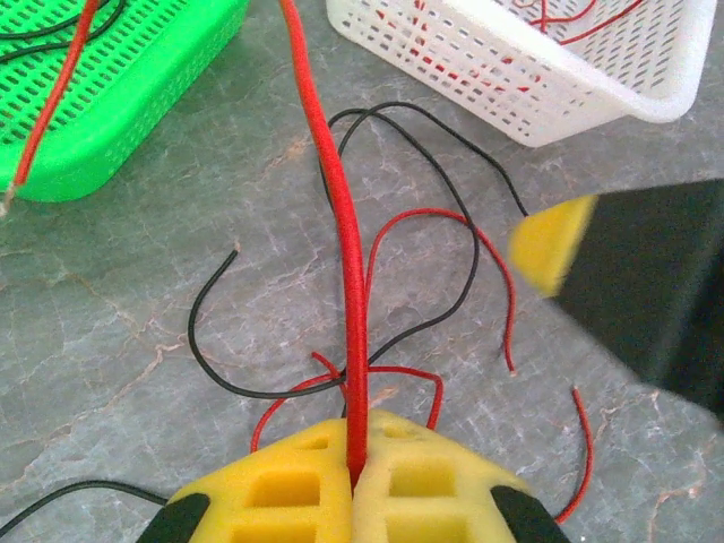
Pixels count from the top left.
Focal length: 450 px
pixel column 480, row 440 depth: 27.5 centimetres
lens-to-pixel column 584, row 315 distance: 13.1 centimetres
pixel column 621, row 154 distance from viewpoint: 38.4 centimetres
range to pixel column 717, row 359: 11.5 centimetres
